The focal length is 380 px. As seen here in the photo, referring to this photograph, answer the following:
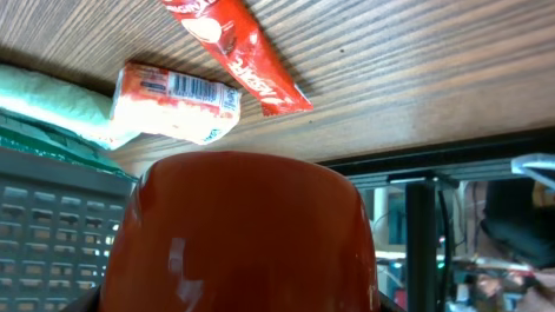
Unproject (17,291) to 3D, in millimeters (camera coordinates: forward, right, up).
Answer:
(434, -323, -168)

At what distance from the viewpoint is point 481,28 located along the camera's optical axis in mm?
175

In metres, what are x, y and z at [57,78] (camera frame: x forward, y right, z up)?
(0.237, -0.145, 0.051)

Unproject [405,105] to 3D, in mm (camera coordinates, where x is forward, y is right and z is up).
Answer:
(255, 81, 32)

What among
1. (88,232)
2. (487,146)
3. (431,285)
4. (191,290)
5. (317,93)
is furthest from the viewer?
(88,232)

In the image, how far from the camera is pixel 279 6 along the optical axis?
0.540 ft

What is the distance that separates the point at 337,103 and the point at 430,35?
83 mm

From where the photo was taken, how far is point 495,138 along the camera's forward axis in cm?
30.0

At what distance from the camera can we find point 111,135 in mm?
261

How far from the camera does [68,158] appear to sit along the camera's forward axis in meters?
0.27

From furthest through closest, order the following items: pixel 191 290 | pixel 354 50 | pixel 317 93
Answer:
1. pixel 317 93
2. pixel 354 50
3. pixel 191 290

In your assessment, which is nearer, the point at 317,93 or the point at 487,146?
the point at 317,93

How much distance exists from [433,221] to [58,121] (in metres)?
0.33

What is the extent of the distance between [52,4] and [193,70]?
0.08m

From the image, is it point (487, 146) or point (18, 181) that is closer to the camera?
point (487, 146)

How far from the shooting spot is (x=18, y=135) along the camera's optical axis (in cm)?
23.5

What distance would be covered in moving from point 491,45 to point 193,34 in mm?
135

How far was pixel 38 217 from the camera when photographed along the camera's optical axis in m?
0.47

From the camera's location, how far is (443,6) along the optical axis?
162mm

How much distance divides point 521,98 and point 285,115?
0.14 metres

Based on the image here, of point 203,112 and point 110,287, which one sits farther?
point 203,112

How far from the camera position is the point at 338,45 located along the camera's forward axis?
7.53 inches

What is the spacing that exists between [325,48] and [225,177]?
0.453 ft
